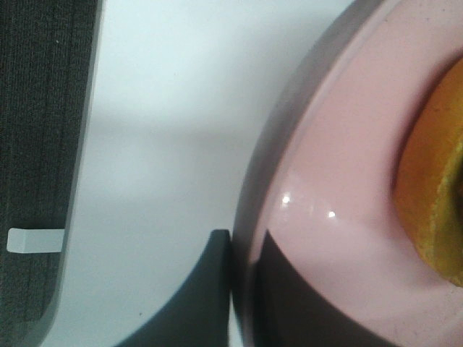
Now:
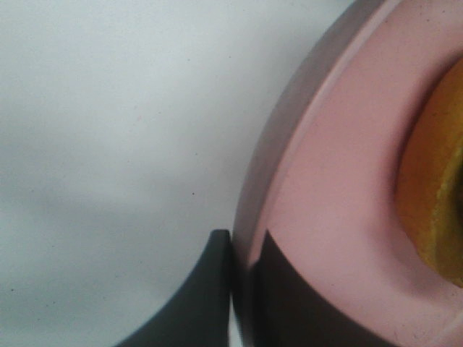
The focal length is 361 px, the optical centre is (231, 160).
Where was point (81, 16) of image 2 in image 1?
[181, 133]
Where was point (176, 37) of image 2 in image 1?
[252, 113]
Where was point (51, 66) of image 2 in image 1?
[170, 179]
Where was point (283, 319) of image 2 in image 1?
on the gripper
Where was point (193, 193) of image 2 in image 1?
hidden
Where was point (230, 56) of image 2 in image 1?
hidden
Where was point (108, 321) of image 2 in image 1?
hidden
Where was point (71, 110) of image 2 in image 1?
[192, 204]
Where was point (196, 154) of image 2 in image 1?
hidden
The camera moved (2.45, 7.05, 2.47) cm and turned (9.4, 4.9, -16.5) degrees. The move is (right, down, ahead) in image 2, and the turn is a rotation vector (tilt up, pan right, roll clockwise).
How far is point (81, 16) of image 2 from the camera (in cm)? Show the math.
In image 1: (181, 133)
Lens distortion: small
With the camera's turn undone = (181, 133) rotated by (-9.4, -4.9, 16.5) degrees = (151, 174)
Parallax in y = 174 - 16 = 158 px
Pixels from centre = 174 - 160 = 14 px
Depth = (focal length * move down - pixels from centre * move ahead) / parallax = (361 * 7.05 - 14 * 2.47) / 158 = (2545.05 - 34.58) / 158 = 2510.47 / 158 = 15.9 cm
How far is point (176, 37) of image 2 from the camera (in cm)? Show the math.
In image 1: (252, 113)
Lens distortion: small
With the camera's turn undone = (252, 113) rotated by (-9.4, -4.9, 16.5) degrees = (225, 175)
Parallax in y = 175 - 37 = 138 px
Pixels from centre = 175 - 160 = 15 px
Depth = (focal length * move down - pixels from centre * move ahead) / parallax = (361 * 7.05 - 15 * 2.47) / 138 = (2545.05 - 37.05) / 138 = 2508 / 138 = 18.2 cm
